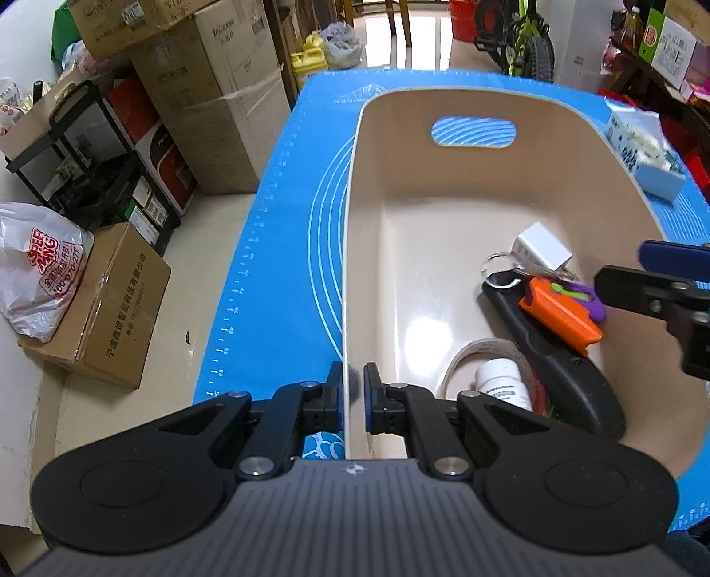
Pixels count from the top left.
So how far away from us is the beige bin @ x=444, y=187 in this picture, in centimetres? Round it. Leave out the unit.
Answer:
30
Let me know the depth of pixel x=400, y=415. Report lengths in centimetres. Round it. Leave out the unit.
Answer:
9
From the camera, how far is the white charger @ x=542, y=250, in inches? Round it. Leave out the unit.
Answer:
10
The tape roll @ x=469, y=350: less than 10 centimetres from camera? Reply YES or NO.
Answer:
NO
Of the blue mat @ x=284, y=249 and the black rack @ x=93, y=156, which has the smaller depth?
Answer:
blue mat
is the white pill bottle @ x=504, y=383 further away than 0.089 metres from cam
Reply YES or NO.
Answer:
YES
